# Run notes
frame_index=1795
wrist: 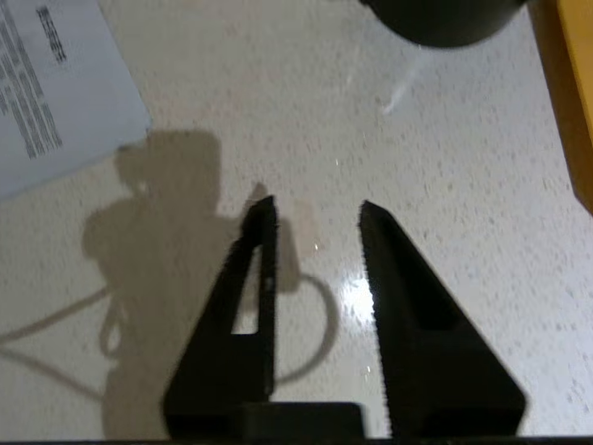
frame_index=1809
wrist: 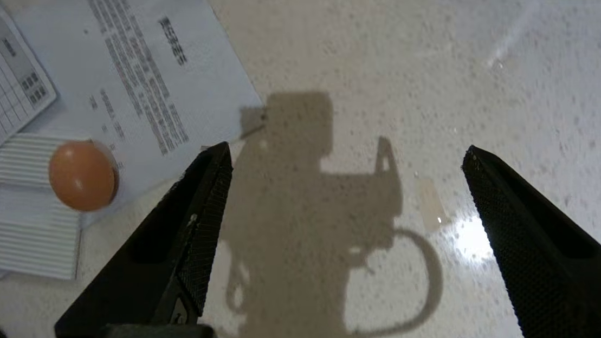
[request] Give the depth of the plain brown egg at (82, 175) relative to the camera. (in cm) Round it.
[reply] About 28 centimeters.
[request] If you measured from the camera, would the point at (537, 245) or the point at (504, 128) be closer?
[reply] The point at (537, 245).
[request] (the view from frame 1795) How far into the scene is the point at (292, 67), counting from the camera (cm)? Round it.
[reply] About 31 centimeters.
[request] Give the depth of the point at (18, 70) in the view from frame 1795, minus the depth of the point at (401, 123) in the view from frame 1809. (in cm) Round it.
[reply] 4 centimeters.
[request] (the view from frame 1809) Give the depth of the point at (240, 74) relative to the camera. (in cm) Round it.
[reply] About 28 centimeters.
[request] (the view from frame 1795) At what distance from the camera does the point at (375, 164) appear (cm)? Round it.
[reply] About 31 centimeters.
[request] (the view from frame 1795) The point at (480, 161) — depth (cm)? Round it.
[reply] About 31 centimeters.
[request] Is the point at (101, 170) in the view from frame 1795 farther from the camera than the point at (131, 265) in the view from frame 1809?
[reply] Yes.
